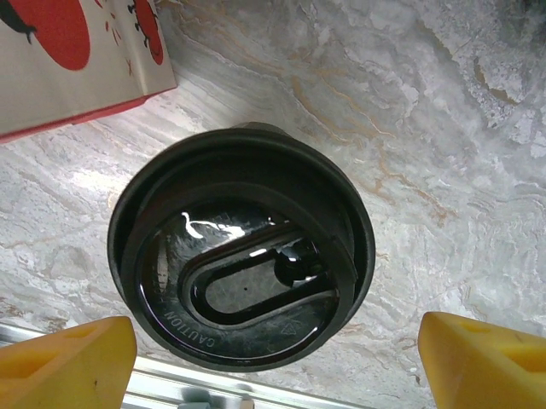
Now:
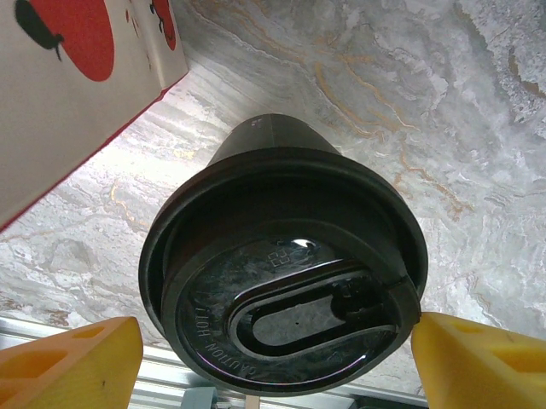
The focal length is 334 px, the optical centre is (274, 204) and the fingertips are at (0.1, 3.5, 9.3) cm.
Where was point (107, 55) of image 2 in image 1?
[81, 51]
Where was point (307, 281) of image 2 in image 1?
[250, 244]
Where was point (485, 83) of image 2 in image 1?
[454, 91]
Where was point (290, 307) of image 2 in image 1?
[237, 272]
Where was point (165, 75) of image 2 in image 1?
[148, 83]
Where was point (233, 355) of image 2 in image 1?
[191, 325]
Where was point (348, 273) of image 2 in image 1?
[285, 236]
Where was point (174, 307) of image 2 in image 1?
[132, 270]
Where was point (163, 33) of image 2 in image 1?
[148, 48]
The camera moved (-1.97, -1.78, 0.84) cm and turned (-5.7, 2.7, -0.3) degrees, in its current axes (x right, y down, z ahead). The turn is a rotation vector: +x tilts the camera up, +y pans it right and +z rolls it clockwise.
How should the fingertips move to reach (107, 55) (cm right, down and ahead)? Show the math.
Same point in image 1: (81, 51)
Lens distortion: small
Corrected for the turn = (81, 51) rotated by (5.7, -2.7, 0.3) degrees = (49, 2)
Shift in x = 49 − 107 = -58 px
Pixels from centre = 49 − 274 = -225 px
Depth = (focal length × move right − pixels from centre × move ahead) / shift = (334 × (-1.97) − (-225) × 0.84) / (-58) = (-657.98 − (-189)) / (-58) = -468.98 / (-58) = 8.1 cm
Right of the camera = (x − centre x) × depth / focal length = (107 − 274) × 8.1 / 334 = -4.0 cm
Down from the camera = (y − centre y) × depth / focal length = (55 − 204) × 8.1 / 334 = -3.6 cm
From the fingertips = (right, down, depth) − fingertips = (-4.0, -3.6, 8.1) − (0.1, 3.5, 9.3) = (-4.1, -7.1, -1.2) cm
Would closing now pinch that exact spot? no
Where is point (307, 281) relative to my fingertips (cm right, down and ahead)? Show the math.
Same point in image 1: (250, 244)
Lens distortion: small
Corrected for the turn = (250, 244) rotated by (5.7, -2.7, 0.3) degrees = (234, 211)
Shift in x = 234 − 307 = -73 px
Pixels from centre = 234 − 274 = -40 px
Depth = (focal length × move right − pixels from centre × move ahead) / shift = (334 × (-1.97) − (-40) × 0.84) / (-73) = (-657.98 − (-33.6)) / (-73) = -624.38 / (-73) = 8.6 cm
Right of the camera = (x − centre x) × depth / focal length = (307 − 274) × 8.6 / 334 = 0.8 cm
Down from the camera = (y − centre y) × depth / focal length = (281 − 204) × 8.6 / 334 = 2.0 cm
From the fingertips = (right, down, depth) − fingertips = (0.8, 2.0, 8.6) − (0.1, 3.5, 9.3) = (0.7, -1.5, -0.7) cm
Would closing now pinch that exact spot? maybe
